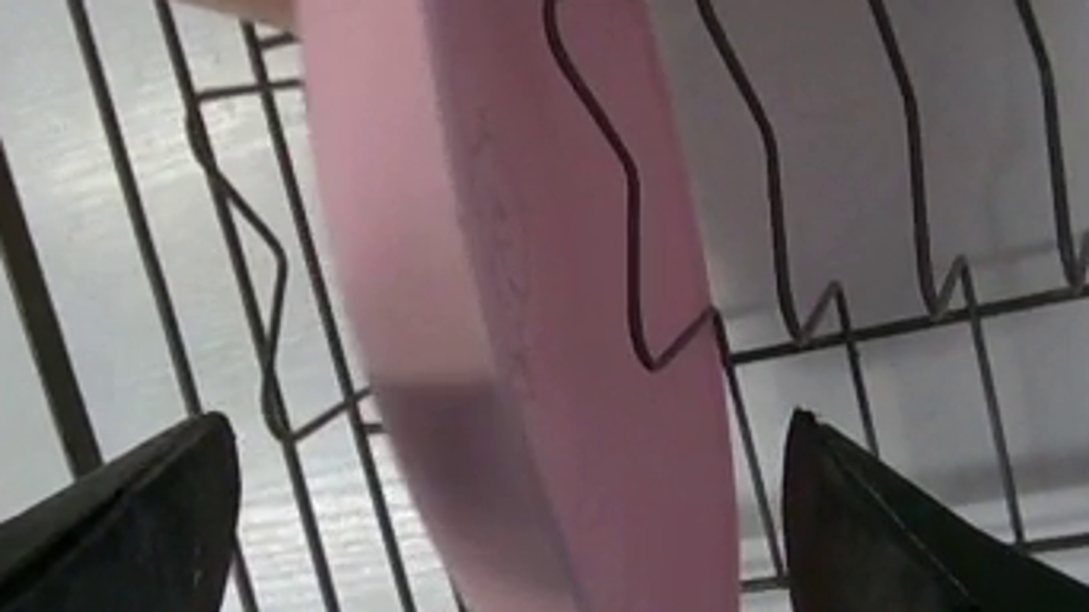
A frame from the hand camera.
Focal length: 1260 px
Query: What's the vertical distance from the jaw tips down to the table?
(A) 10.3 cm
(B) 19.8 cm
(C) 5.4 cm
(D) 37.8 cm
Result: B
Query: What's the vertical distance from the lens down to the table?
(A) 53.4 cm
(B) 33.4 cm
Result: B
